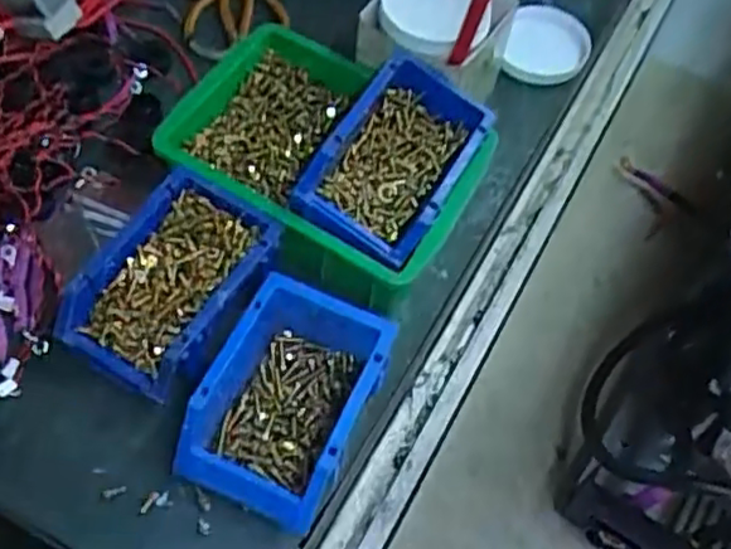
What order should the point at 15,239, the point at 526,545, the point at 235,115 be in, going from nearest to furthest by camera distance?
the point at 526,545
the point at 15,239
the point at 235,115

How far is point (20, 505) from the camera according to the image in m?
0.572

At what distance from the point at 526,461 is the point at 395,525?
0.399 ft

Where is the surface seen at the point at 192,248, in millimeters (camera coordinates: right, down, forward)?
(-140, -21, 632)

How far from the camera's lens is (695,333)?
0.623 metres

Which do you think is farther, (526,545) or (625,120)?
(625,120)

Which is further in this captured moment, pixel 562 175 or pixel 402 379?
pixel 562 175

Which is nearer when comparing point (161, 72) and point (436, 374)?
point (436, 374)

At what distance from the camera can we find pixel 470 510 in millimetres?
608

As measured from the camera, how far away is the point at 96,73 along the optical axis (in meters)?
0.769

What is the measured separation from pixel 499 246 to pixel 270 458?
303 millimetres

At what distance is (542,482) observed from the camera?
623 millimetres

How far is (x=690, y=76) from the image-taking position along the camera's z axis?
900 mm

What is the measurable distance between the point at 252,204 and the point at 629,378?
1.112 ft

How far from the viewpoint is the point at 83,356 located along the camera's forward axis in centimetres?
59.5

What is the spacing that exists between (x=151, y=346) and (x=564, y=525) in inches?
13.47

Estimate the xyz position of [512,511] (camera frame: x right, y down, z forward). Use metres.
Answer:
(0.114, 0.185, 0.609)

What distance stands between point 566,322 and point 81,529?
43.9 centimetres

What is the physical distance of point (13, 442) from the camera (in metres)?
0.590

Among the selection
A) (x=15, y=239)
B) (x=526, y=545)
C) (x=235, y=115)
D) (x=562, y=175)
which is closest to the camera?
(x=526, y=545)

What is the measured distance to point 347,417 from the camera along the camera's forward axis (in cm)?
54.7

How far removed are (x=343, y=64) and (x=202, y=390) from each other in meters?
0.360

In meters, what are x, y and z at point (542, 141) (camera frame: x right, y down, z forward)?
(0.184, -0.138, 0.813)
